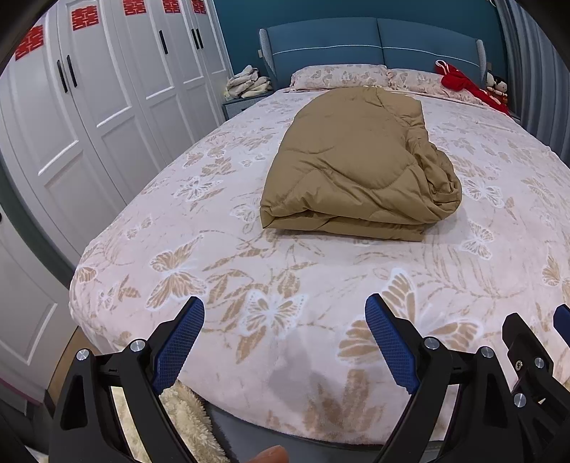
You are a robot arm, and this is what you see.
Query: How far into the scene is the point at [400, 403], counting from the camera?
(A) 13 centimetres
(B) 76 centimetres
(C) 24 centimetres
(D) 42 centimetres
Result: A
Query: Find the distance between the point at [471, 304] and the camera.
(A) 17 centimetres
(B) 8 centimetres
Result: A
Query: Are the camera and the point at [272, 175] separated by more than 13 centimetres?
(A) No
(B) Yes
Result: B
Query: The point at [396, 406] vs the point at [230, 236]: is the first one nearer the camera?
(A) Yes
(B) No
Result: A
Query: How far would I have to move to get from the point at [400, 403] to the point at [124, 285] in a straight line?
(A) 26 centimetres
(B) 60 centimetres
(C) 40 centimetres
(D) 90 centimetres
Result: C
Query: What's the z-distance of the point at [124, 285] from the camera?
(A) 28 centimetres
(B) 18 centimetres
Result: A
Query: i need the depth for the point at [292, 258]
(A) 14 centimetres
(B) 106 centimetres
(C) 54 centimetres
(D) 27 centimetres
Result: D
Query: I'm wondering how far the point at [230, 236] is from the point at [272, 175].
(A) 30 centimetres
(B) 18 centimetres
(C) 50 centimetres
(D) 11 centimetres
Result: D
